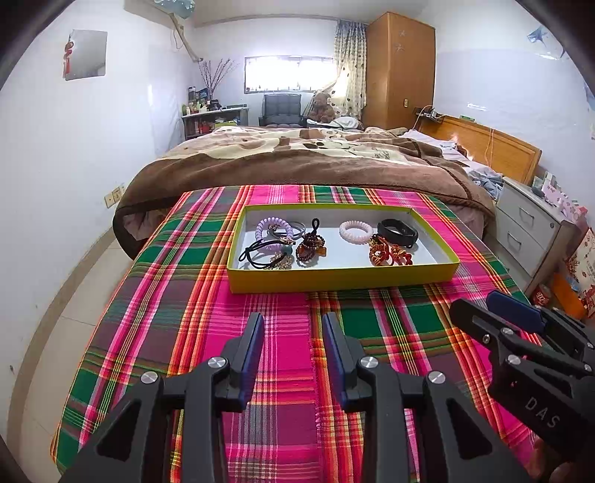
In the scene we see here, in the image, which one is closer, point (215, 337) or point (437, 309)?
point (215, 337)

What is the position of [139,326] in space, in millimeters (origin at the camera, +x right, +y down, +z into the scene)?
(-162, 70, 191)

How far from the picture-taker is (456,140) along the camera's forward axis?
137.3 centimetres

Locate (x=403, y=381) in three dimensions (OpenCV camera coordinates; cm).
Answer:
(4.0, 4.5, 6.9)

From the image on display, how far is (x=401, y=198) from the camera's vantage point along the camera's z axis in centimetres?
46.0

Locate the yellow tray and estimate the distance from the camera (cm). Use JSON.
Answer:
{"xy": [342, 277], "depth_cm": 22.9}

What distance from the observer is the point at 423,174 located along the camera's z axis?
2.705ft

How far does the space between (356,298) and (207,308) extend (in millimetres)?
155

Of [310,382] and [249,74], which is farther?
[249,74]

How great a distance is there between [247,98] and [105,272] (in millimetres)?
2581

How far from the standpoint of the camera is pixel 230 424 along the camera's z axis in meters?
0.132

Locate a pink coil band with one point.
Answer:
(356, 230)

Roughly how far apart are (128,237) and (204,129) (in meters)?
2.070

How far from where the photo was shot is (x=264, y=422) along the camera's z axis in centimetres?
13.5

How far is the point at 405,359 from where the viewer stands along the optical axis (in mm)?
177

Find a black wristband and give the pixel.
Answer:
[397, 232]

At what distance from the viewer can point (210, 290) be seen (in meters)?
0.237

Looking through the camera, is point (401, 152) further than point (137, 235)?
Yes

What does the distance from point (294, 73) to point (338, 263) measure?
10.116ft

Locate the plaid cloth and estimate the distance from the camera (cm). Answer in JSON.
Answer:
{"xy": [193, 297], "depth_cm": 22.8}

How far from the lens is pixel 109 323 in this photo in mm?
185

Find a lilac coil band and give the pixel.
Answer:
(272, 226)
